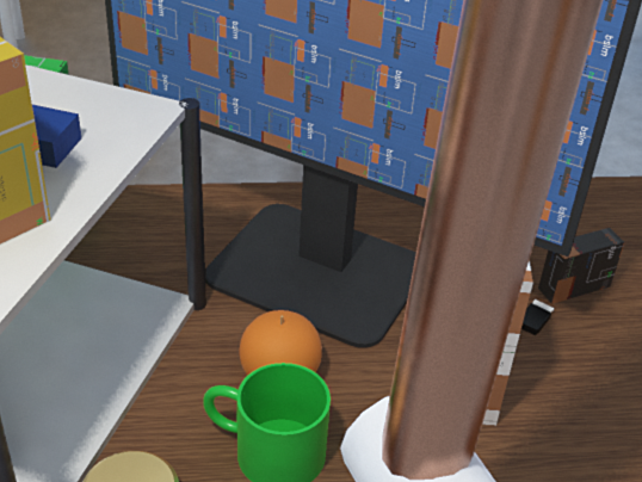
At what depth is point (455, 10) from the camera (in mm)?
839

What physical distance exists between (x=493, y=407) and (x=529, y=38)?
56.1cm

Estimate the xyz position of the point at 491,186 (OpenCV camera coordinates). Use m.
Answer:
(0.088, -0.028, 0.498)

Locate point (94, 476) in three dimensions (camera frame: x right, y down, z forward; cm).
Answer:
(-19.7, 20.5, 84.6)

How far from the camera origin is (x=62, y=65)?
102.3cm

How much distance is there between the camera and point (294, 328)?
37.04 inches

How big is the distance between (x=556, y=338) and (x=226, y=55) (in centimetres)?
46.6

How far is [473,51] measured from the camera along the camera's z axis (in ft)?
1.52

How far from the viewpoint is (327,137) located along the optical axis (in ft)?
3.24

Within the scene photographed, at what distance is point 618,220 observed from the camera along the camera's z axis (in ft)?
4.01

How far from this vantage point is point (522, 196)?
1.648 feet

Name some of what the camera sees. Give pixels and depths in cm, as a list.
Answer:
- mug (277, 409): 93.4 cm
- box (581, 266): 107.3 cm

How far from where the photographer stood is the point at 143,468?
33.66 inches
